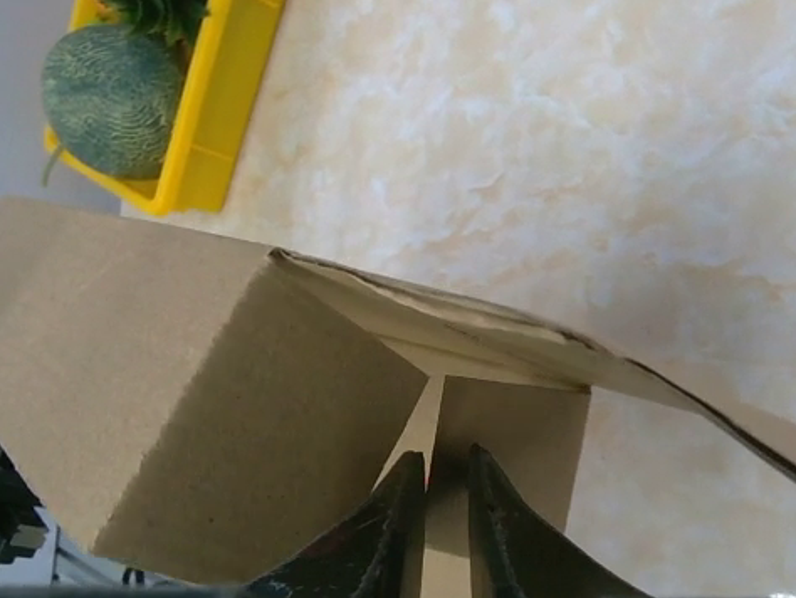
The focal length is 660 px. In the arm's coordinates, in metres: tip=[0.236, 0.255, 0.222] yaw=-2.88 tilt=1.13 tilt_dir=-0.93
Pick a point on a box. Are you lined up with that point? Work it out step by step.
Box: at (200, 395)
Spot straight below the gripper: (446, 464)
Gap right in the picture: about 0.009 m (measured parallel to the ground, though from here the point appears left of the landing spot)
Gap up in the picture: about 0.010 m
Picture right, in the arm's axes = (cos(yaw), sin(yaw)) = (cos(-2.88), sin(-2.88)) = (-0.966, -0.259)
Picture up, in the arm's axes = (-sin(yaw), cos(yaw)) = (0.259, -0.966)
Move = gap right * picture right + gap up * picture up = 0.009 * (-0.966, -0.259) + 0.010 * (0.259, -0.966) = (-0.006, -0.012) m
Goal = tip + move = (0.236, 0.255) + (-0.006, -0.012) = (0.230, 0.243) m
Distance to move = sqrt((-0.006)^2 + (-0.012)^2) = 0.013 m
Lined up (within 0.02 m)? 0.013 < 0.02, so yes
